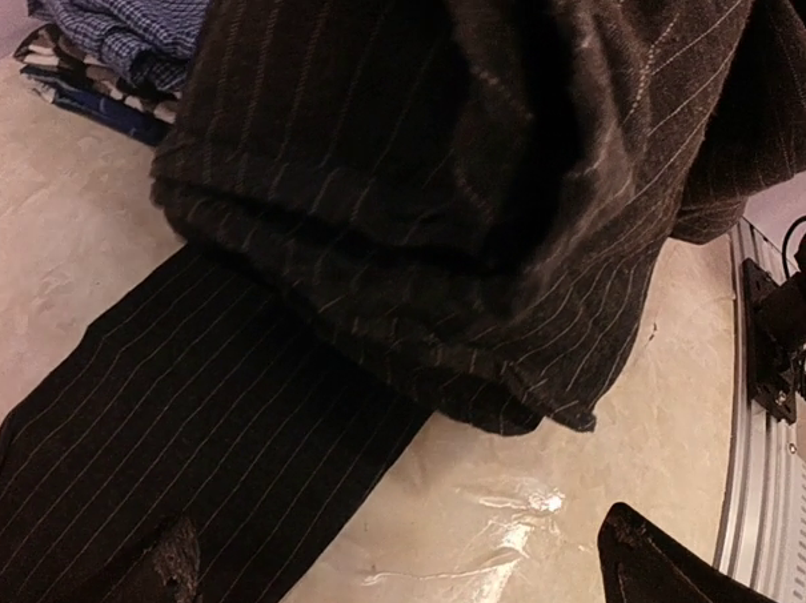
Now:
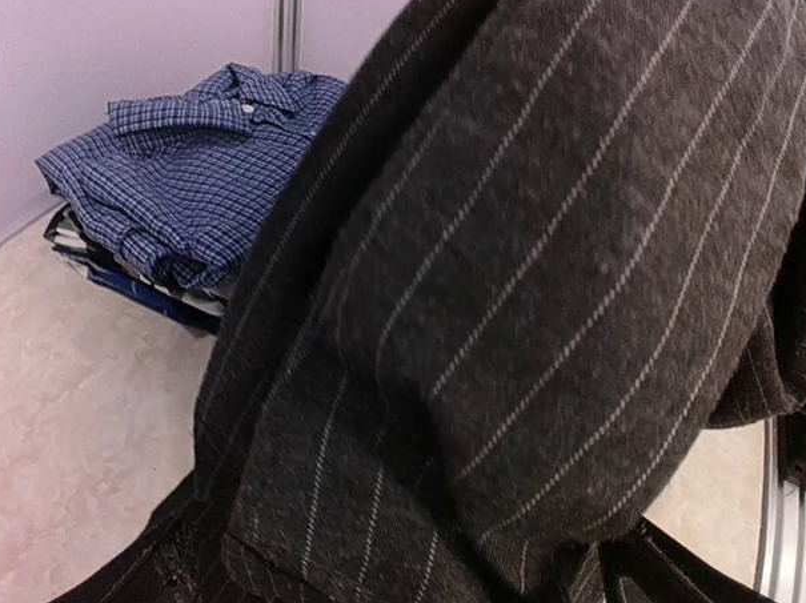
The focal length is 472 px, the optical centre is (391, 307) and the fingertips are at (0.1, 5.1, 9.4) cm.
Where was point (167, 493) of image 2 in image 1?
[107, 307]
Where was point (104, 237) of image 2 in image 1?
[83, 37]
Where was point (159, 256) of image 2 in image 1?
[142, 49]
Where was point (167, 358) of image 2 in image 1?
[126, 176]
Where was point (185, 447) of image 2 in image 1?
[135, 262]
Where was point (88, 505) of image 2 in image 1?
[17, 322]
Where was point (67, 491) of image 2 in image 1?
out of view
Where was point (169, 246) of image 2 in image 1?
[154, 43]
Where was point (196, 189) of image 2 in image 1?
out of view
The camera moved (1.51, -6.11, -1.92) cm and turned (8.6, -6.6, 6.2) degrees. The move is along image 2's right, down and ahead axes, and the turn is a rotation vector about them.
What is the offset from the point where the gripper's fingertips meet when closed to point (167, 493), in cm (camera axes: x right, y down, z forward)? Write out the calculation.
In image 1: (107, 307)
Lens distortion: too large to triangulate
Depth ≈ 24.0 cm
Right of the camera ≈ -13.2 cm
Down from the camera ≈ 10.9 cm
Offset = (right, down, depth) - fingertips = (-13.2, 10.9, 24.0) - (0.1, 5.1, 9.4) = (-13.3, 5.8, 14.6) cm
If I closed now, would that point be between the fingertips? no
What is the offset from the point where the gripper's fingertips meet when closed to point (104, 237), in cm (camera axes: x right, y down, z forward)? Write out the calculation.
In image 1: (83, 37)
Lens distortion: too large to triangulate
Depth ≈ 26.3 cm
Right of the camera ≈ -18.5 cm
Down from the camera ≈ -4.5 cm
Offset = (right, down, depth) - fingertips = (-18.5, -4.5, 26.3) - (0.1, 5.1, 9.4) = (-18.6, -9.6, 16.9) cm
If I closed now, would that point be between the fingertips? no
